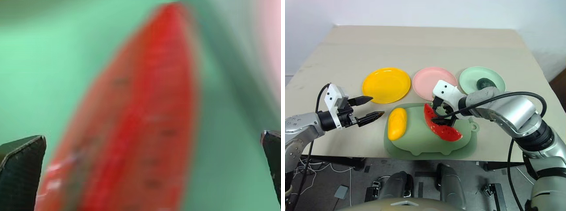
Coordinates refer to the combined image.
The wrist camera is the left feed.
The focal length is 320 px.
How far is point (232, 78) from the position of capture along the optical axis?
16.0cm

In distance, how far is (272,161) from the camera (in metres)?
0.096

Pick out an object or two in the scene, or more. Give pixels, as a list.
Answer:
- wedge (120, 189)

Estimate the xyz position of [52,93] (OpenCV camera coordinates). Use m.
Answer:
(-0.043, -0.006, 0.153)

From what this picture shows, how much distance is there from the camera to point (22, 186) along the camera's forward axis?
0.079m

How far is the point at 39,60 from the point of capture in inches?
6.19

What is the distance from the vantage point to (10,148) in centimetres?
7.9

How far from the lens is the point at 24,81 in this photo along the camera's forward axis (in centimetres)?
15.5

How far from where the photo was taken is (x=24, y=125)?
0.149 metres

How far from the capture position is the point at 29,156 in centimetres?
8.5

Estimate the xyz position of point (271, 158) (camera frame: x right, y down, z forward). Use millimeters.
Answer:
(39, 16, 96)
